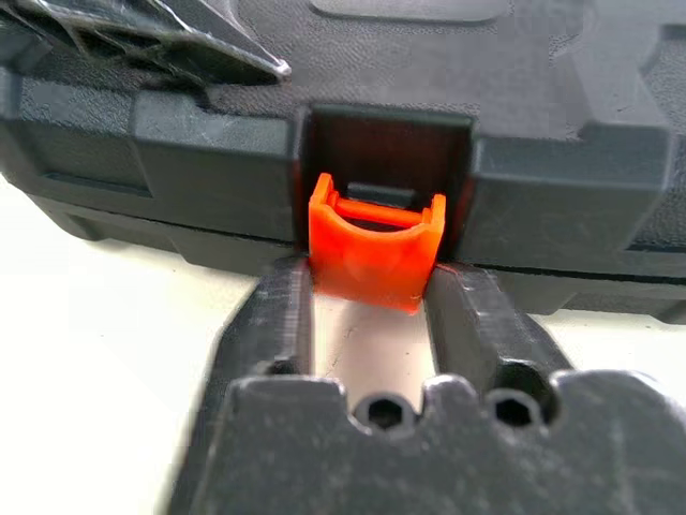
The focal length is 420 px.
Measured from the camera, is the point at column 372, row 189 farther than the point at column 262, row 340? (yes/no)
yes
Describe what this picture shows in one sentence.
A dark gripper's two fingers reach toward a bright orange latch set in a recess of a black plastic case, which rests on a pale surface.
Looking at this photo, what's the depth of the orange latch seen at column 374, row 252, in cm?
9.3
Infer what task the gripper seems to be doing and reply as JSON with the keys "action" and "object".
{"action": "grasp or operate", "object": "orange latch"}
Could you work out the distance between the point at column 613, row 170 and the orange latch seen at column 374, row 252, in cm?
4.9
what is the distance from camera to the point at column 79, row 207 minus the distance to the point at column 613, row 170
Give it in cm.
3.8
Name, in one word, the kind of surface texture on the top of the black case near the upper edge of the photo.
Pebbled
